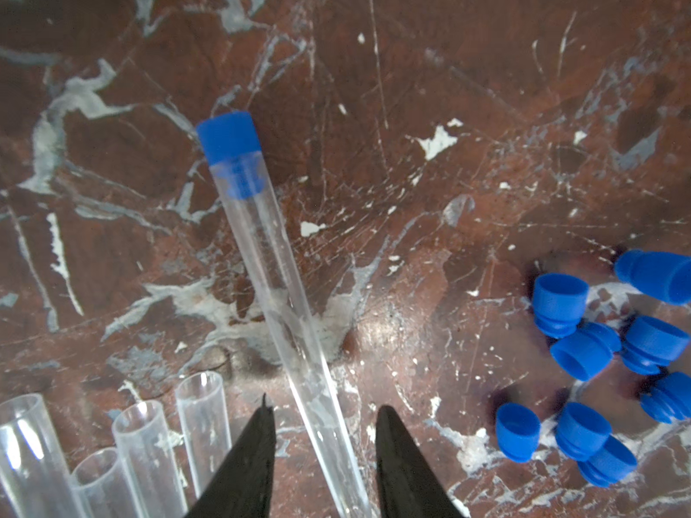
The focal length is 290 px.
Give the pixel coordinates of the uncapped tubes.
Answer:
(145, 444)

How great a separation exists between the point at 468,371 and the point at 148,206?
133 mm

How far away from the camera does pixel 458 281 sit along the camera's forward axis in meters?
0.114

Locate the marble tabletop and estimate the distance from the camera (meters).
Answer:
(472,90), 0.096 meters

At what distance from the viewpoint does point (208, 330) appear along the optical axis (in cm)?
10.0

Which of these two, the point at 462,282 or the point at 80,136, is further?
the point at 462,282

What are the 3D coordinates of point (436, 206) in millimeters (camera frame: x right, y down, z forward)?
(31, -17, 104)

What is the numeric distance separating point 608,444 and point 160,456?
7.68 inches

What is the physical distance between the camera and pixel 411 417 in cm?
12.7

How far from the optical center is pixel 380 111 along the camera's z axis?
9.3cm

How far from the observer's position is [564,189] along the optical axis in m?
0.112

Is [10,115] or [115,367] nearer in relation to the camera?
[10,115]

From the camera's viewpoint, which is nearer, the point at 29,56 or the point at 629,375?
the point at 29,56

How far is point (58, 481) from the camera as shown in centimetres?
10.4

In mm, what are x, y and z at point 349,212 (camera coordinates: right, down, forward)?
(1, -15, 99)

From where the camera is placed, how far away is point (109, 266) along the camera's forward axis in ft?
0.291

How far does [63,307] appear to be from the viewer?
0.089 metres

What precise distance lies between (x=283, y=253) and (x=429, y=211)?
5.3 centimetres

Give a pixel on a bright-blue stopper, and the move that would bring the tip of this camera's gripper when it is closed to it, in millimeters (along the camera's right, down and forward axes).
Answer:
[228, 134], offset (-24, -81, -21)

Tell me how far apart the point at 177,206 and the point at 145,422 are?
77 mm
